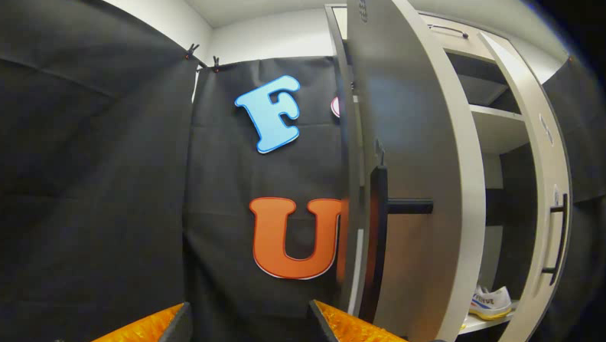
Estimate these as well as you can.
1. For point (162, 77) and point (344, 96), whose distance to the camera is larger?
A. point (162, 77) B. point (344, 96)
A. point (162, 77)
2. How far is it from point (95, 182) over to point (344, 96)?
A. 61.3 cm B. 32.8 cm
A. 61.3 cm
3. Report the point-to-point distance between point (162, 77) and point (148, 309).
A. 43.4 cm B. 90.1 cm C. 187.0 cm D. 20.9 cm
B. 90.1 cm
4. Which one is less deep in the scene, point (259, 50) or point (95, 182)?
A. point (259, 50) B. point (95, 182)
B. point (95, 182)
